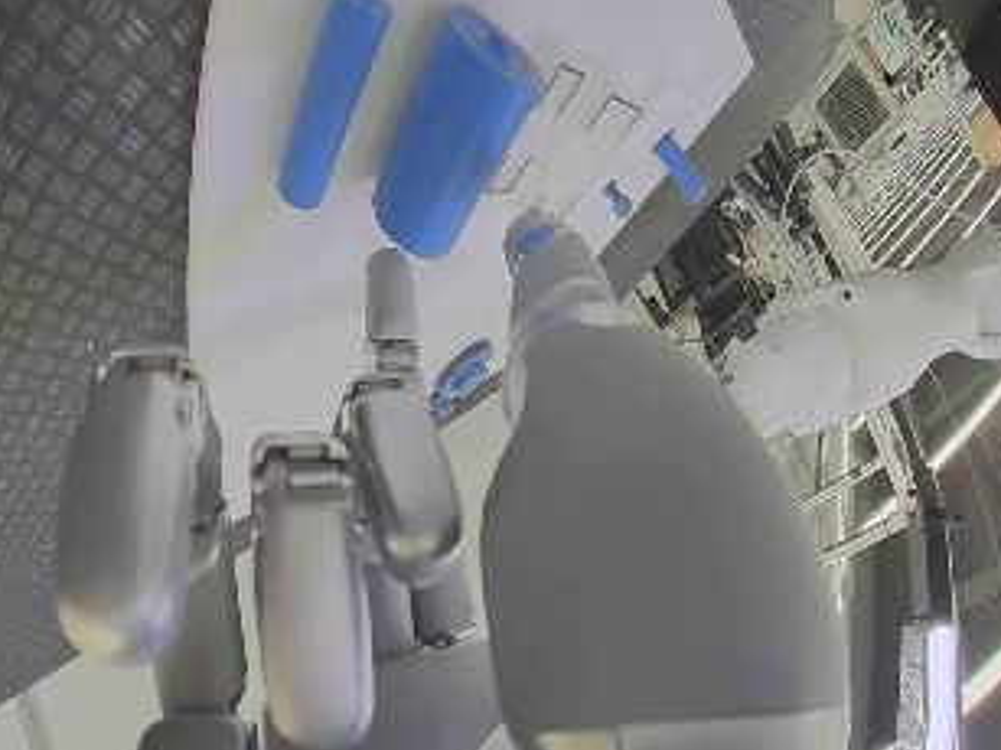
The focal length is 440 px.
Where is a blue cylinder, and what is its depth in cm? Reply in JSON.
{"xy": [477, 89], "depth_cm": 10.9}
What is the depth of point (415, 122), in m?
0.122
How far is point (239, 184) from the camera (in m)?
0.115
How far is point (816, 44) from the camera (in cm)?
36.6
